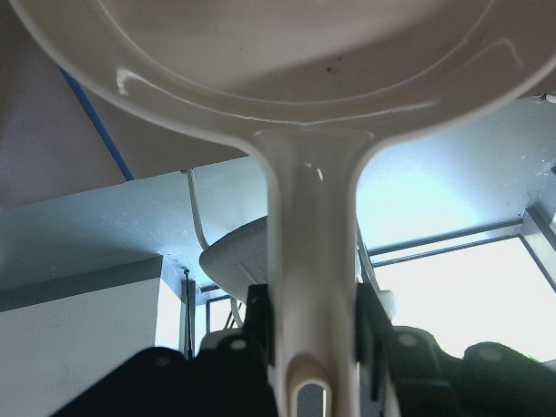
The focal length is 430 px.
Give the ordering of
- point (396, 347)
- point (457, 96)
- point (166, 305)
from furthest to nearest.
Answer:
point (166, 305) → point (457, 96) → point (396, 347)

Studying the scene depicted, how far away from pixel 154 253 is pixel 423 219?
1.303 m

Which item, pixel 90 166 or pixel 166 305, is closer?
pixel 90 166

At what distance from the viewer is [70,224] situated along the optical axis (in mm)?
1713

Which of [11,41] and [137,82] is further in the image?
[11,41]

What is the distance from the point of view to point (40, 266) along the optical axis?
1880 mm

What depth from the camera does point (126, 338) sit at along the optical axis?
5.612ft

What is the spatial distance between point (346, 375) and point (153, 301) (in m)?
1.774

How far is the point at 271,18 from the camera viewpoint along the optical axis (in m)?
0.195

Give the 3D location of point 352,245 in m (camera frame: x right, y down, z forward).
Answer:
(0.026, 0.013, 0.150)

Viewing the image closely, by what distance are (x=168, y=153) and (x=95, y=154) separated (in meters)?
0.086

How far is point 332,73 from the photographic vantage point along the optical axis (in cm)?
19.9

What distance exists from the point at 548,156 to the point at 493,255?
0.663 meters

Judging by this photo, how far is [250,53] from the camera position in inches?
7.77

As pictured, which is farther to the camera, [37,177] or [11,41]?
[37,177]

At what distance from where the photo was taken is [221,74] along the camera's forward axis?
19.7cm

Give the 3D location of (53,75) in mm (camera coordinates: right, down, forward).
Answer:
(-226, -134, 428)

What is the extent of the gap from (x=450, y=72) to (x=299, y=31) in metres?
0.071

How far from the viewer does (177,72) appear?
0.194 metres

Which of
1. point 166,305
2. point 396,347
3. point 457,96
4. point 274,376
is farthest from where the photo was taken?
point 166,305

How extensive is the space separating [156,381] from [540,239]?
7.881 feet

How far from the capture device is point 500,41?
0.179 meters

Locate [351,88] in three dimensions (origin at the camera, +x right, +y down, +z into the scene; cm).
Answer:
(3.5, -5.6, 19.9)
